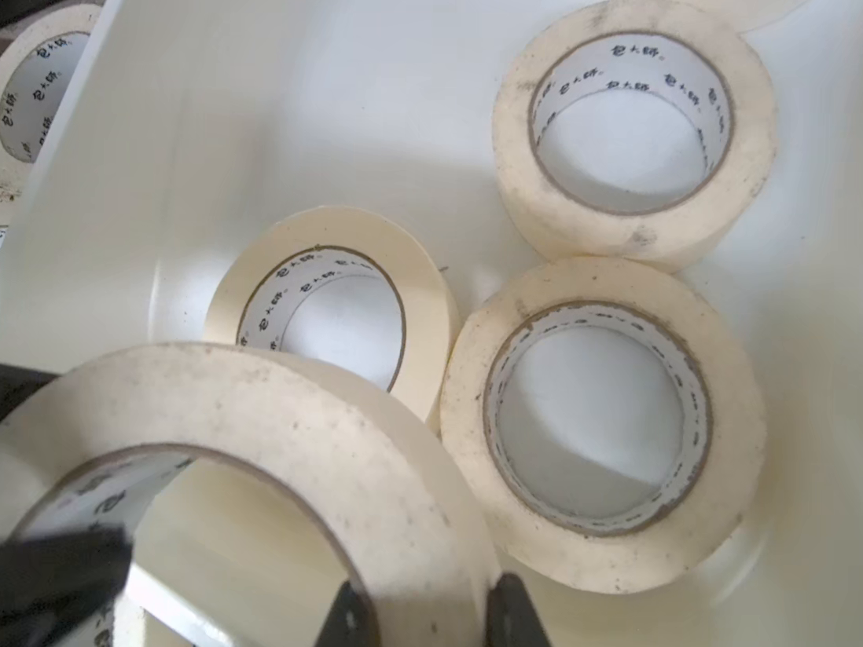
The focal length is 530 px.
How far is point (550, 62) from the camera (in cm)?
23.5
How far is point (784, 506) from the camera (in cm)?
18.7
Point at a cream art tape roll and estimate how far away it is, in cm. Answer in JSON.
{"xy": [654, 47], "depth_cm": 23.3}
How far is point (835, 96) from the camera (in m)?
0.24
